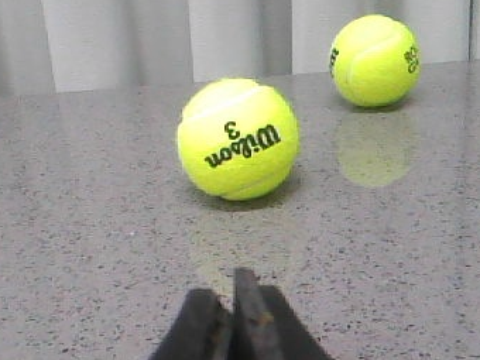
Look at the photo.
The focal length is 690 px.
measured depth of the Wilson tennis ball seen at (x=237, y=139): 37 cm
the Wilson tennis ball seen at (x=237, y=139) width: 7 cm
